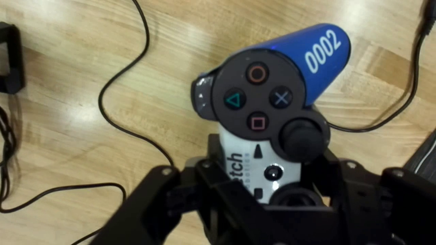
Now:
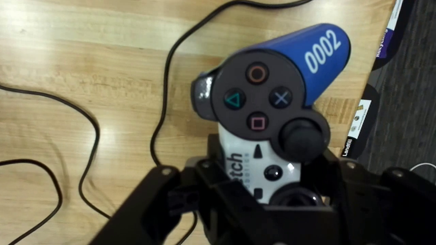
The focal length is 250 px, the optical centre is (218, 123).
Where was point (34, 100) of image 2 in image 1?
[135, 138]
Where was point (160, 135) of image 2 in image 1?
hidden
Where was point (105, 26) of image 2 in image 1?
hidden
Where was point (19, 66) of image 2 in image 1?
[136, 113]
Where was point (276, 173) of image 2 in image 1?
moved
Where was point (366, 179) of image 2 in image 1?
on the gripper
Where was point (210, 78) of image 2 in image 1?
moved
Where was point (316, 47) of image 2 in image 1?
moved
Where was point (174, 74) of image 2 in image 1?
hidden
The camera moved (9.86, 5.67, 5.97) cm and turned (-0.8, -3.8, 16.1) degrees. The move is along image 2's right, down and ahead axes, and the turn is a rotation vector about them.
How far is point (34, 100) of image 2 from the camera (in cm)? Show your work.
Same point in image 1: (135, 138)
Lens distortion: small
Corrected for the turn = (135, 138) rotated by (0.8, 3.8, -16.1) degrees = (160, 154)
Shift in x = 160 - 34 = 126 px
Pixels from centre = 160 - 218 = -58 px
Depth = (focal length * move right - pixels from centre * move ahead) / shift = (250 * 9.86 - (-58) * 5.97) / 126 = (2465 - (-346.26)) / 126 = 2811.26 / 126 = 22.3 cm
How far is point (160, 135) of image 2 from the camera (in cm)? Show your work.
Same point in image 1: hidden, so can't triangulate
Depth by eye ~ 24.4 cm
